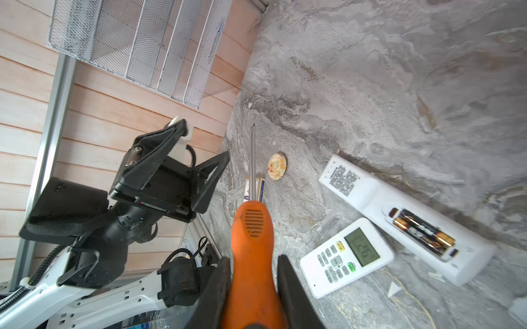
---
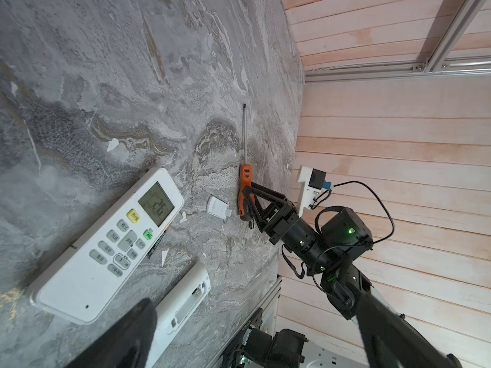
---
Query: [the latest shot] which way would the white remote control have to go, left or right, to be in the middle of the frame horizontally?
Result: right
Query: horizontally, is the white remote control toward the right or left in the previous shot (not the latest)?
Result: right
